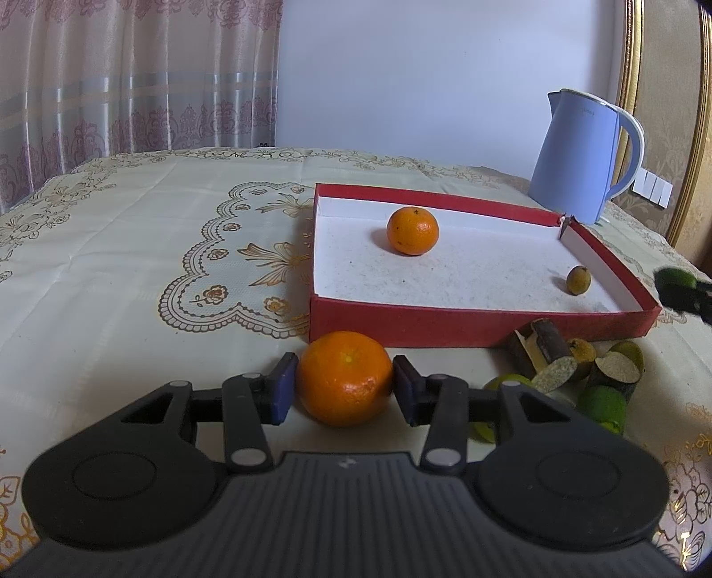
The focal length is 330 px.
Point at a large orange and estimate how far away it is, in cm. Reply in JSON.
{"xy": [345, 378], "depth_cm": 12.7}
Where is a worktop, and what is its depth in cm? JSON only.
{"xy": [133, 266], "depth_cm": 22.8}
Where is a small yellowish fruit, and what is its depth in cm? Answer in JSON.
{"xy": [581, 351], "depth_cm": 16.8}
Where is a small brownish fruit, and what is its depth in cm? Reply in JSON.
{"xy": [578, 279], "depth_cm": 25.4}
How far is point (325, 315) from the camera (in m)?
0.172
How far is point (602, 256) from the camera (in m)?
0.292
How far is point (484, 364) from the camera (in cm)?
18.4
